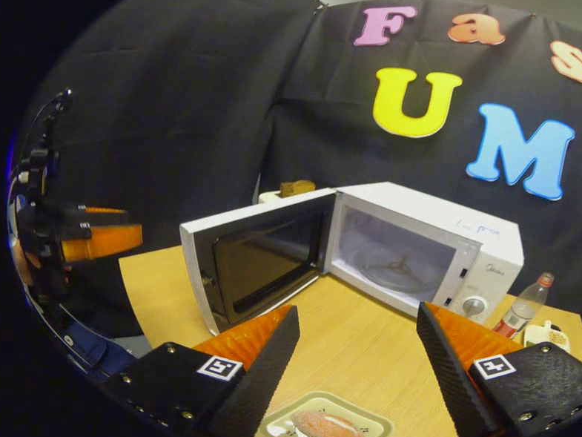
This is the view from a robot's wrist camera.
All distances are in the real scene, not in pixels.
Any idea how far point column 410, row 160 is from point column 215, row 65?
Answer:
108.4 cm
Could you figure out which of point column 362, row 222 and point column 501, row 346 is farther away?
Answer:
point column 362, row 222
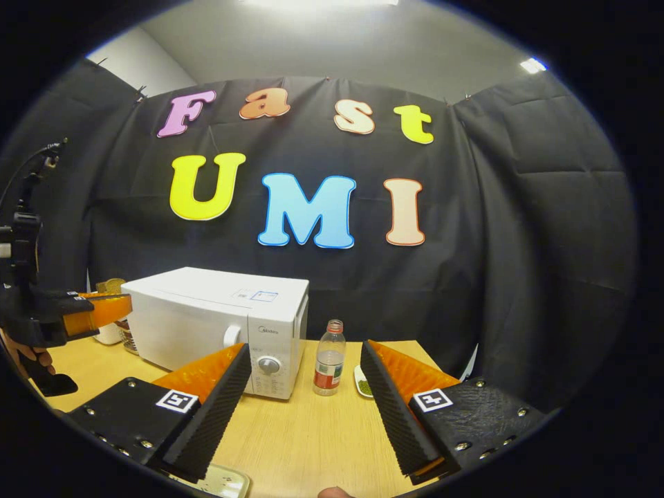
Any idea how far point column 225, row 241 is from point column 390, row 128?
Answer:
90.7 cm
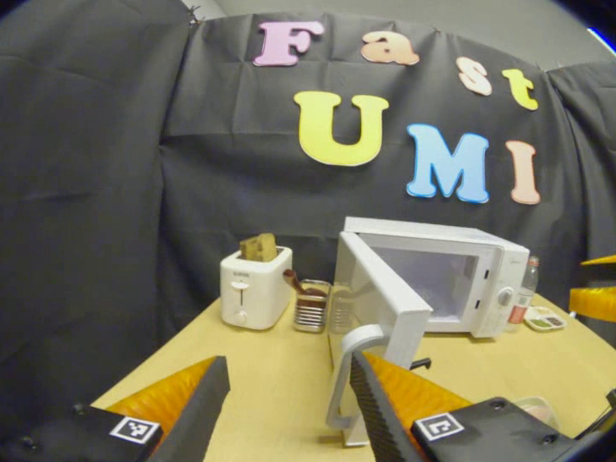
Any idea how far point column 178, row 219 is from point column 172, row 93?
Answer:
58.8 cm
